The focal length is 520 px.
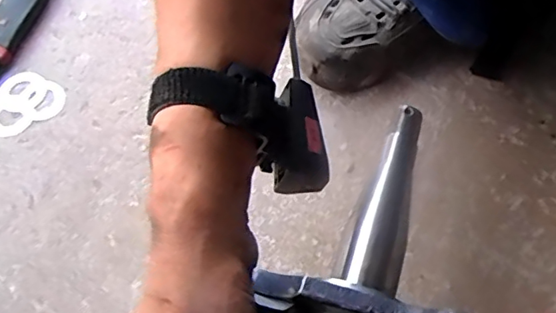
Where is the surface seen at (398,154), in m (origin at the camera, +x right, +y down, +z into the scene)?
(0.080, -0.001, 0.340)

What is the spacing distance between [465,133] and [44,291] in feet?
1.26

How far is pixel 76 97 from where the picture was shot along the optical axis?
0.51 m

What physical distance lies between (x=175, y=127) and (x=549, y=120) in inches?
14.76

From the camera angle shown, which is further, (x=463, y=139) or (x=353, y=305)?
(x=463, y=139)

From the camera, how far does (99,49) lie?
20.90 inches

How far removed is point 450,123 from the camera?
0.48 m

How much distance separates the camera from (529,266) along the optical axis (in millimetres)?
430

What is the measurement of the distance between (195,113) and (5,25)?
35.2 cm

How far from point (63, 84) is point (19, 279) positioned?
0.588ft

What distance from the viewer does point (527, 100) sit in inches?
19.12

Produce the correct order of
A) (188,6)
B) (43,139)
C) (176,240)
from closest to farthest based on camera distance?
1. (176,240)
2. (188,6)
3. (43,139)

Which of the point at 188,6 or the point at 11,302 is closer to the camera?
the point at 188,6

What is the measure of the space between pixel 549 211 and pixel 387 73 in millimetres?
196

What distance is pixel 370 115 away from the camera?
1.605 feet

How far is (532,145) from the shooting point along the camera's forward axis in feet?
1.54

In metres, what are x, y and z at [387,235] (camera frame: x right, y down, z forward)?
(0.066, 0.047, 0.313)

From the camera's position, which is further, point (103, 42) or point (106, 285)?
point (103, 42)

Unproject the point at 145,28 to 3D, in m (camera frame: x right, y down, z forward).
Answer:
(-0.132, -0.130, 0.541)

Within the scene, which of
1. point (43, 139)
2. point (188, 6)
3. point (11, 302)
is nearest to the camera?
point (188, 6)

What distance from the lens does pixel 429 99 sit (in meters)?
0.49

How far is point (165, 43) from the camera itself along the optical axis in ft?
0.95

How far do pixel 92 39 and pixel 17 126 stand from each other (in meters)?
0.11
